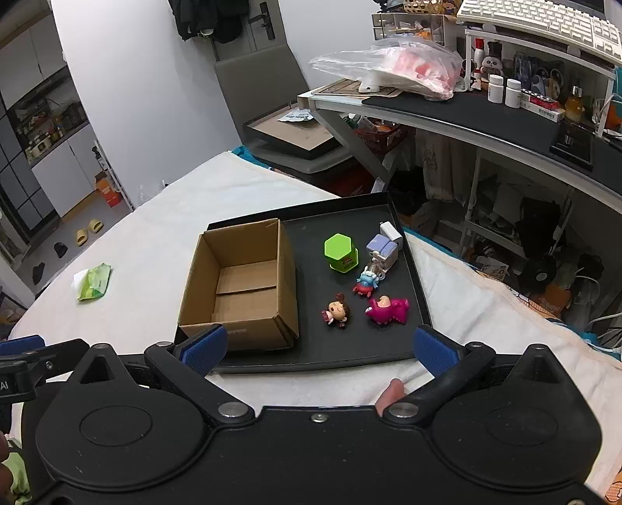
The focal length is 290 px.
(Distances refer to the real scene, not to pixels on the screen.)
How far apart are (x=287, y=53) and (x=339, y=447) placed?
1.311 metres

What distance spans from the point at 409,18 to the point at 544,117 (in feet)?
1.325

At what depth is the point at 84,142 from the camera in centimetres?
182.3

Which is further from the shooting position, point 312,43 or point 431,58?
point 312,43

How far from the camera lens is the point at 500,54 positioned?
0.445m

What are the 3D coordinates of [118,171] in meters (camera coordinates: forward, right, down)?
(1.378, -1.205, -0.506)

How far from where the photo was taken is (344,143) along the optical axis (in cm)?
71.4

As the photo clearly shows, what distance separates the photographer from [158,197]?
83.0cm

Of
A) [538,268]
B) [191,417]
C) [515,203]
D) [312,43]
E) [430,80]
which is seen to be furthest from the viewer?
[312,43]

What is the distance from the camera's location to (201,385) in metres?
0.064

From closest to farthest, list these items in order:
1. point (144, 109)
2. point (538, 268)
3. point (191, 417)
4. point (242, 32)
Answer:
point (191, 417), point (538, 268), point (242, 32), point (144, 109)

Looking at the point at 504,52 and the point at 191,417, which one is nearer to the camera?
the point at 191,417

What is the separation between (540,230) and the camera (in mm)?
604

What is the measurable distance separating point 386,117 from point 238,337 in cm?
42.7

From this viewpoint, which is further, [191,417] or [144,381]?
[144,381]

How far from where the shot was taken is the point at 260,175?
0.768 meters

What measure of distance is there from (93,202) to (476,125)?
290.3cm

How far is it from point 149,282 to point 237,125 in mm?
688

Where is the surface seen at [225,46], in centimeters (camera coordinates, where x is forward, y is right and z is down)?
(130.3, -54.8, -122.4)

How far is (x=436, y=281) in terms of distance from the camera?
1.423ft

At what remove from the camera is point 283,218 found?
0.602 m

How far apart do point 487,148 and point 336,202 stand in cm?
31.3

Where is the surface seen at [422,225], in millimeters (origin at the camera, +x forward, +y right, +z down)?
(972, 361, -110)
